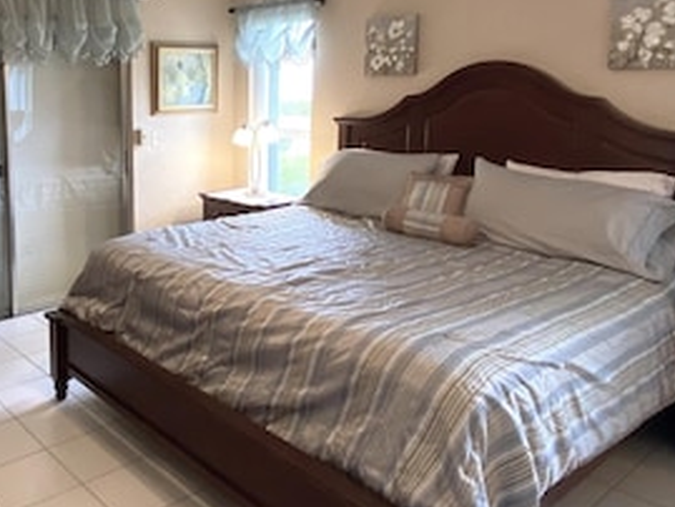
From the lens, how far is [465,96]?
154 inches

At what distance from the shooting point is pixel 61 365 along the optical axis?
3.07 meters

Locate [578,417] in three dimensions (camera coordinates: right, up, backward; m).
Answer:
(0.67, -0.47, -2.28)

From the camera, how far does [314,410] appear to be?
2129 mm

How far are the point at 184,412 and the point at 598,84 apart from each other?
8.38ft

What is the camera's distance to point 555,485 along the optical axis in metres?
2.38

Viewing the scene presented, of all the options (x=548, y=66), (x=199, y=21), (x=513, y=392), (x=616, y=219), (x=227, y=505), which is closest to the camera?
(x=513, y=392)

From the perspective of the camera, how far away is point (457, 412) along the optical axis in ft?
6.16

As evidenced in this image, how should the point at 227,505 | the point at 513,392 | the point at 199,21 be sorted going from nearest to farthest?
the point at 513,392
the point at 227,505
the point at 199,21

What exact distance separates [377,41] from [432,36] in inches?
14.2

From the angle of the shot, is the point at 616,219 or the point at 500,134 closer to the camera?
the point at 616,219

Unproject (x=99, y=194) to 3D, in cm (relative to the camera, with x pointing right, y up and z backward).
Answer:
(-170, 41, -448)

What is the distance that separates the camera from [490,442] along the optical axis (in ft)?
6.30

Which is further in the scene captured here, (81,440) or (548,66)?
(548,66)

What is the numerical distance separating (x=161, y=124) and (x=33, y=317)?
164cm

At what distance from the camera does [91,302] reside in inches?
114

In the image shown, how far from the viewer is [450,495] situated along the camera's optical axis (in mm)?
1845

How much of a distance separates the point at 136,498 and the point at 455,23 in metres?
3.01

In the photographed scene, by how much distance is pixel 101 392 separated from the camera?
9.54 feet

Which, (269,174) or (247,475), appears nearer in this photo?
(247,475)

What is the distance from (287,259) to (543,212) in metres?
1.21

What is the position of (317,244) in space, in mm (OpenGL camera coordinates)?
(-122, 51, -3219)

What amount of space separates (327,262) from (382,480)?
1.14 metres
